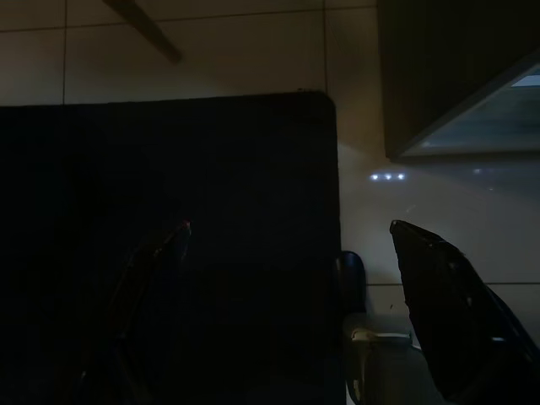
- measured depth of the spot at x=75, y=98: 73.5 cm.
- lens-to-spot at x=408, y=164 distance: 64.3 cm.
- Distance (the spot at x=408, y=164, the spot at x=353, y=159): 10.4 cm.
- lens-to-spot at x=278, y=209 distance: 65.1 cm.
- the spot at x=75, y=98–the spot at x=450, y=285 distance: 84.0 cm.
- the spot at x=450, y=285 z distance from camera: 7.6 cm.
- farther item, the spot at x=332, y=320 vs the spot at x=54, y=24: The spot at x=54, y=24.
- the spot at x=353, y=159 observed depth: 65.0 cm.
